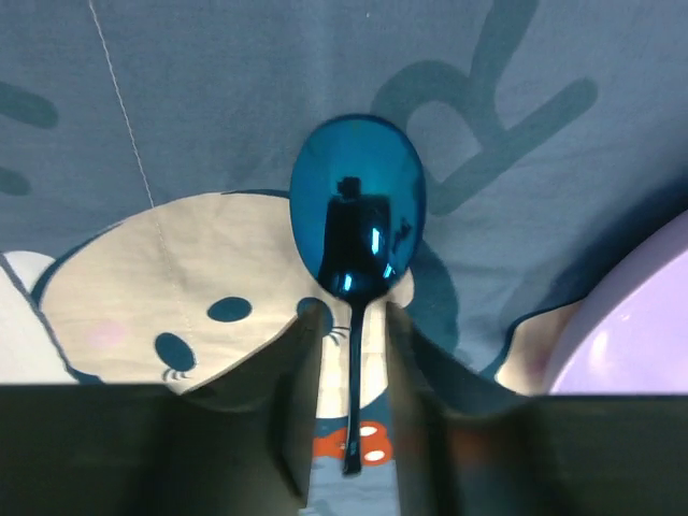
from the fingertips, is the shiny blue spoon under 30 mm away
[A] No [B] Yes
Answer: A
